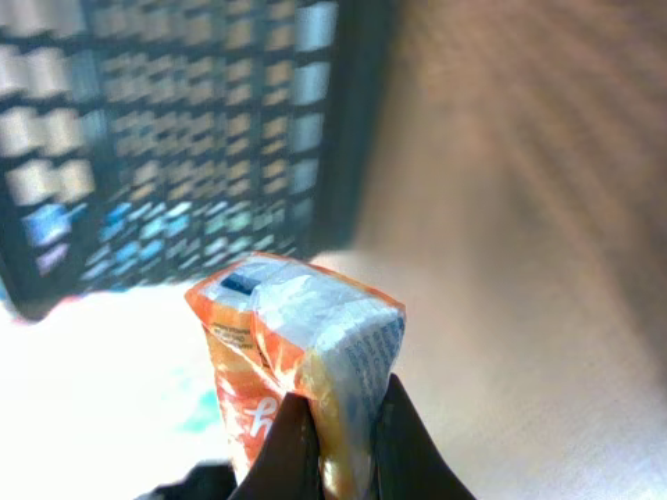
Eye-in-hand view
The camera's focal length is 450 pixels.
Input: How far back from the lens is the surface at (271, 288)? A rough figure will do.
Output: 10 cm
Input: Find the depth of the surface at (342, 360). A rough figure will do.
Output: 8 cm
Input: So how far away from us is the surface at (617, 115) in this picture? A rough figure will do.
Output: 12 cm
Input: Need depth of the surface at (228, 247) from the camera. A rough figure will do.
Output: 37 cm
